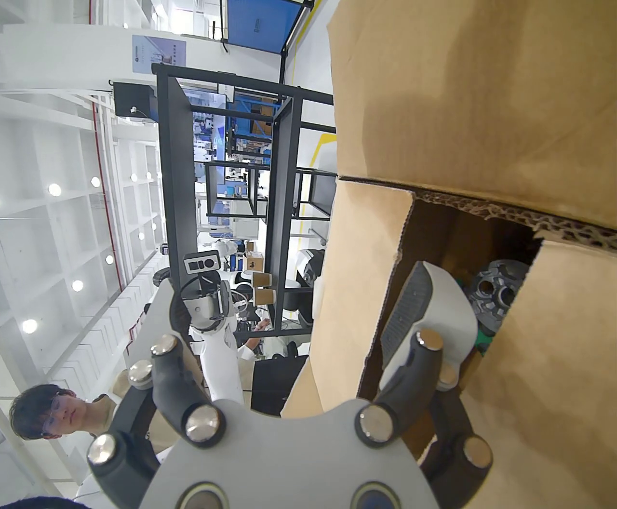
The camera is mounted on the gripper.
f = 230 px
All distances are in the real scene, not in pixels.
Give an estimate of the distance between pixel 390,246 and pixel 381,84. 9.9 cm
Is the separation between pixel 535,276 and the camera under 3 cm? no
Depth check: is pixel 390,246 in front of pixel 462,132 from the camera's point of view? no
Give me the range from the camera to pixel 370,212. 16.9 cm
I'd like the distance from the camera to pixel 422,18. 9.1 cm
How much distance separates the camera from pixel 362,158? 17.8 cm
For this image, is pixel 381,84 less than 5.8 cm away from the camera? no
